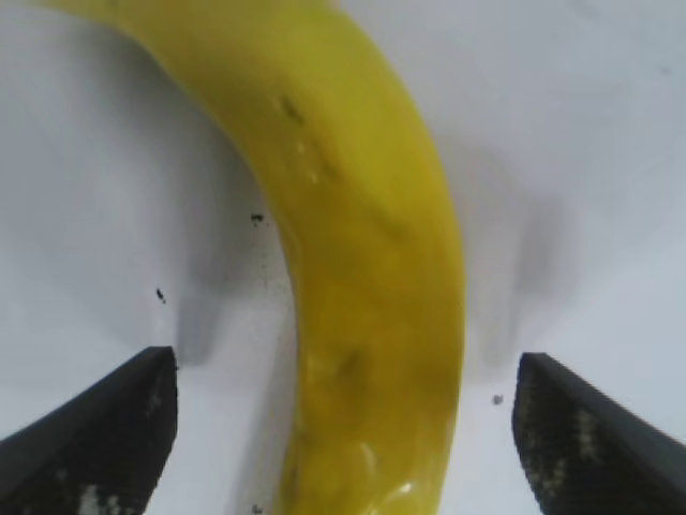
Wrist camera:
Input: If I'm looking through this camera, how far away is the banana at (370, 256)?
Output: approximately 11.3 cm
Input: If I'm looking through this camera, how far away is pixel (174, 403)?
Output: approximately 12.0 cm
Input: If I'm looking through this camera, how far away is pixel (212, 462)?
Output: approximately 14.3 cm
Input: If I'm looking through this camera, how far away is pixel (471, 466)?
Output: approximately 14.9 cm
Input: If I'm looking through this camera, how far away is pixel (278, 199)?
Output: approximately 11.4 cm
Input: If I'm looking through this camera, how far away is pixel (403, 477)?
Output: approximately 11.7 cm
